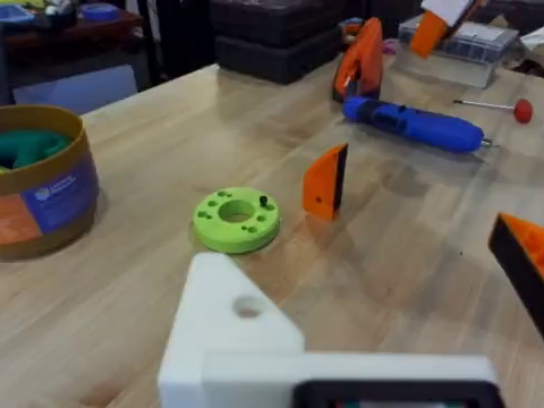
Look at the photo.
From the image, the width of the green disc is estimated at 0.086 metres.
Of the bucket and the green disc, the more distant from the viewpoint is the green disc.
